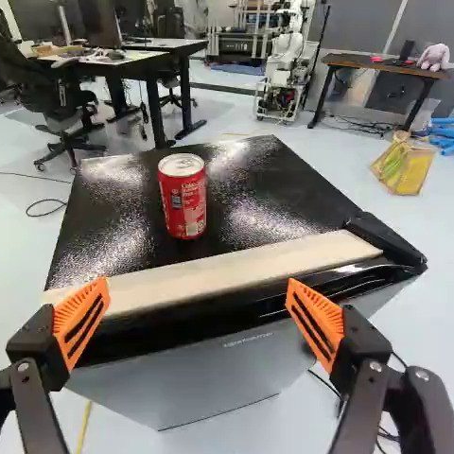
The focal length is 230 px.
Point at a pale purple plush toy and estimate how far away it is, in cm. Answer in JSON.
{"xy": [435, 56], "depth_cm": 189.0}
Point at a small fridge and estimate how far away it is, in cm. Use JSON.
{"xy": [284, 194], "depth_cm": 40.0}
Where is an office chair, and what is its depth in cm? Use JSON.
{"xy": [41, 89], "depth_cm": 159.1}
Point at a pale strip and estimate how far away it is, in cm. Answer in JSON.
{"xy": [226, 273], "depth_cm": 28.4}
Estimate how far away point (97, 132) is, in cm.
267.9
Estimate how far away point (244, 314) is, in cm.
26.5
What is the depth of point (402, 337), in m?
0.979
